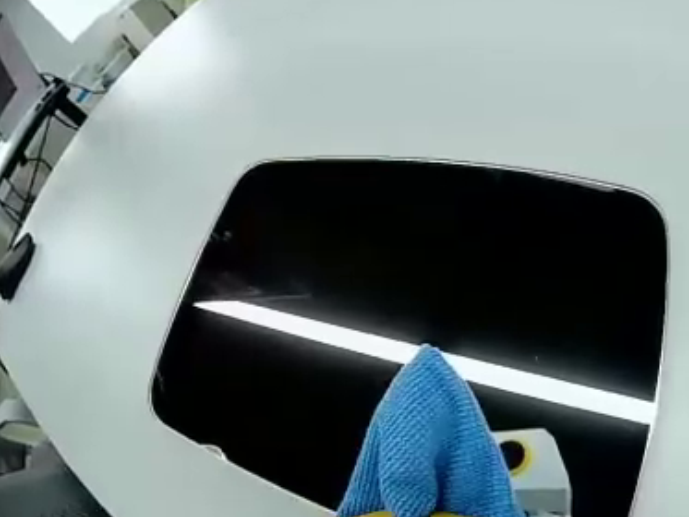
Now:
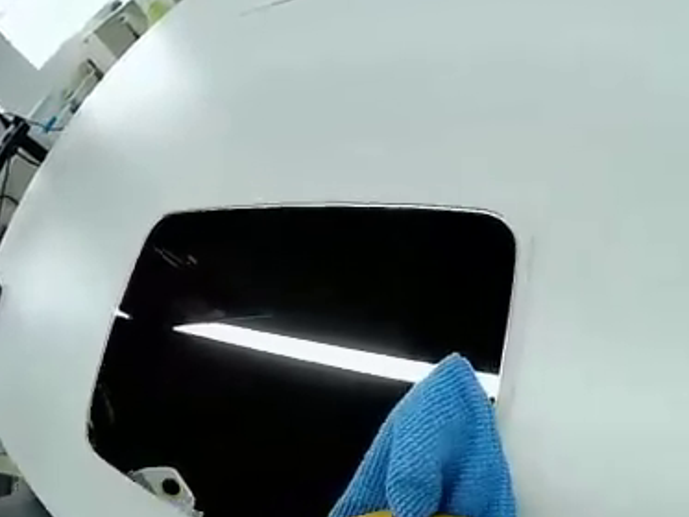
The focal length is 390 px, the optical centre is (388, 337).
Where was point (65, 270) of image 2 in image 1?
[114, 226]
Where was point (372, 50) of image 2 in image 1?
[463, 25]
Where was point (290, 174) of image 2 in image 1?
[401, 130]
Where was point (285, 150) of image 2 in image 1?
[389, 108]
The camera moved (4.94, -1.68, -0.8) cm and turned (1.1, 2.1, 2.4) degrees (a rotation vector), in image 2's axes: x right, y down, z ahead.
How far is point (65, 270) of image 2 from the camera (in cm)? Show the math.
Match in image 1: (114, 226)
Lens distortion: too large to triangulate
Depth by eye ≈ 25.5 cm
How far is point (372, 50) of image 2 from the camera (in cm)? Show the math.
Match in image 1: (463, 25)
Lens distortion: too large to triangulate
Depth by eye ≈ 22.7 cm
